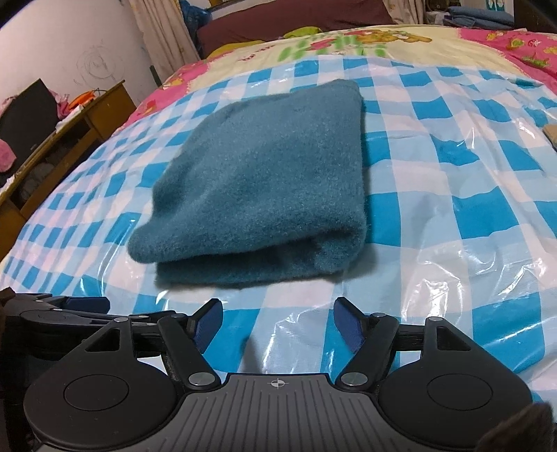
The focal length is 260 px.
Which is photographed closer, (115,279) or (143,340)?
(143,340)

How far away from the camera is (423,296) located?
0.167 metres

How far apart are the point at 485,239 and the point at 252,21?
2.300 metres

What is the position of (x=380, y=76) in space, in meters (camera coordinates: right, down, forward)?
(0.191, -0.311, 0.393)

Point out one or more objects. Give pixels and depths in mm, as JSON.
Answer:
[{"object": "cartoon-print bedspread", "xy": [348, 41], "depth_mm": 650}, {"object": "wooden desk", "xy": [69, 128], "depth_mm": 949}]

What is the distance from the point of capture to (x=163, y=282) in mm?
255

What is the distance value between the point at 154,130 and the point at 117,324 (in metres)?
0.628

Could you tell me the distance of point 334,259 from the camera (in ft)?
0.580

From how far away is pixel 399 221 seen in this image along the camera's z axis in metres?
0.201

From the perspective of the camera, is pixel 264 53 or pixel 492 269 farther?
pixel 264 53

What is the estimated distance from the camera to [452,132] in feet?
0.856

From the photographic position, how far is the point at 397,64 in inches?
16.93

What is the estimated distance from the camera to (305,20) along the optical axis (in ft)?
4.779

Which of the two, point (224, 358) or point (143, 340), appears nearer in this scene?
point (143, 340)

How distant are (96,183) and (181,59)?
1992 millimetres

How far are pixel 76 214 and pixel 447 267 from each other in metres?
0.647

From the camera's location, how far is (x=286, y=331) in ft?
0.579

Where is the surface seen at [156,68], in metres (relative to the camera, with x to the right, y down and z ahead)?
(-1.137, -1.591, 1.807)
